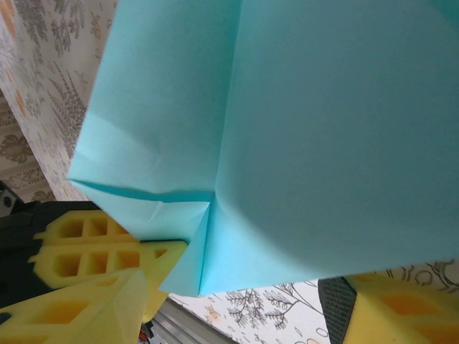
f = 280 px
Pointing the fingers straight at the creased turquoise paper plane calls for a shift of 1.2 cm right and 4.7 cm up.
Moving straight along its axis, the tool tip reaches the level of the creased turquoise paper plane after 0.7 cm.
